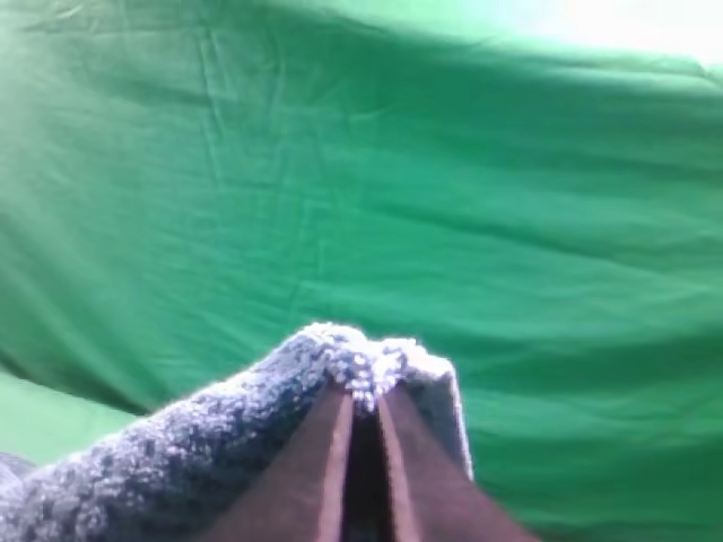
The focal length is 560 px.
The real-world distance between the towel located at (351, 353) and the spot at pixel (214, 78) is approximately 14.3 inches.
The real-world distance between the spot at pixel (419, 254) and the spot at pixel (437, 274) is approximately 0.8 inches.
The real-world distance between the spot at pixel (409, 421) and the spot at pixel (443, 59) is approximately 11.9 inches.
